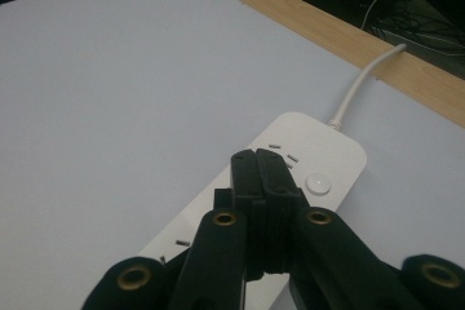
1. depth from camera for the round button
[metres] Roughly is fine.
0.17 metres
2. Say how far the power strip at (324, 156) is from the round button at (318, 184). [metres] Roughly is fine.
0.02 metres
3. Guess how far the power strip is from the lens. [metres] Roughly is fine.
0.18 metres
